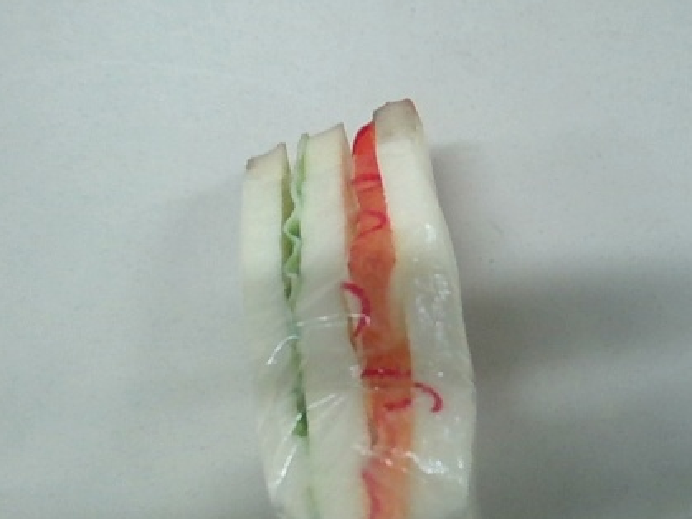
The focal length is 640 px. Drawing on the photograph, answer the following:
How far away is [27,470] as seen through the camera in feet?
0.777

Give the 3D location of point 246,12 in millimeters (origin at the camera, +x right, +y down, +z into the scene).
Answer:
(-31, -79, 214)

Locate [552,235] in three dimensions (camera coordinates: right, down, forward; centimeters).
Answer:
(7.1, -0.8, 21.6)

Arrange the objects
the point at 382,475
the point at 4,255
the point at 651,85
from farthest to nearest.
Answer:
the point at 4,255 > the point at 651,85 > the point at 382,475

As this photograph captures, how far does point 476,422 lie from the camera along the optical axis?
0.224 metres

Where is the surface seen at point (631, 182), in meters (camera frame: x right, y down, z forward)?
(0.098, -0.027, 0.212)

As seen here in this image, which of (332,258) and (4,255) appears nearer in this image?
(332,258)

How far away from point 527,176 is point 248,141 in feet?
0.308

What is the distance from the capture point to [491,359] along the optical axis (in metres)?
0.222

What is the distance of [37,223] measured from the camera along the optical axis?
226 mm

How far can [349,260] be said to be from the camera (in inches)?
5.00

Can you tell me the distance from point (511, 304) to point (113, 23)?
15.9cm

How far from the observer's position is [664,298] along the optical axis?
21.6 cm

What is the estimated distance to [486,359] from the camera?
222 mm

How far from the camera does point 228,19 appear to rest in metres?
0.215

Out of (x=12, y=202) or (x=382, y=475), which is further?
(x=12, y=202)

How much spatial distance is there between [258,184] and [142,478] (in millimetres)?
142

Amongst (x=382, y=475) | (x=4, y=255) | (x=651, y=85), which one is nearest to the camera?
(x=382, y=475)

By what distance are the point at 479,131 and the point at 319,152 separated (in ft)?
0.291

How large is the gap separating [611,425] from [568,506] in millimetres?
35

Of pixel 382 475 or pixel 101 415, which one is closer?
pixel 382 475

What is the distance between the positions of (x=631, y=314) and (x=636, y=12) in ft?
0.335

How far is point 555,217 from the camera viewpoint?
21.5 centimetres
